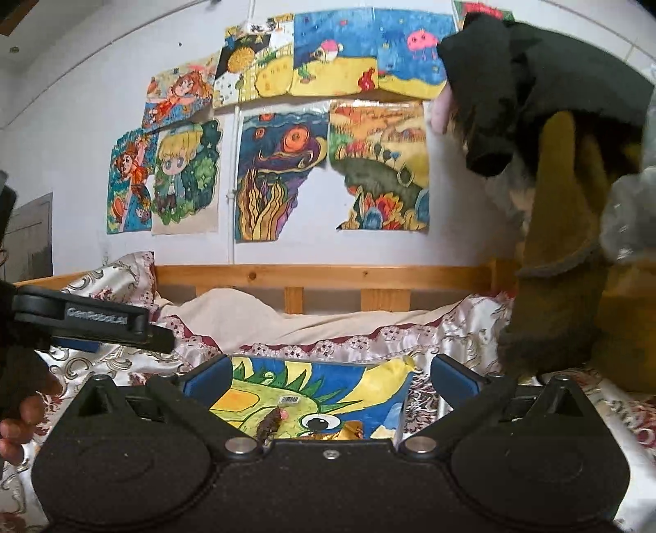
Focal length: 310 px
[request] Point (x=475, y=45) further away than point (x=317, y=105)? Return JSON.
[reply] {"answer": false}
[request] In three-dimensional space, how far apart are point (x=304, y=120) and point (x=296, y=254)? Give it in m. Round it. Return JSON.
[reply] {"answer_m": 0.38}
[request] the depth at point (x=235, y=65)? Give it in m. Round it. Return JSON.
[reply] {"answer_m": 0.74}
[request] Let me know the depth of point (x=450, y=337). Give it in m. Round it. Return JSON.
[reply] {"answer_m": 0.52}
[request] distance from camera to point (x=541, y=64)? Give it in m. Round it. Return JSON.
[reply] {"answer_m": 0.28}
[request] need distance point (x=475, y=45) to point (x=317, y=105)
Give it in m. Round it. Return JSON.
[reply] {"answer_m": 0.49}
[request] Distance of point (x=304, y=120) from the lens? Give it in m. Round it. Return JSON.
[reply] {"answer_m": 0.76}
[request] Say the depth of point (x=296, y=254). Give it in m. Round it. Return JSON.
[reply] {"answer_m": 0.81}
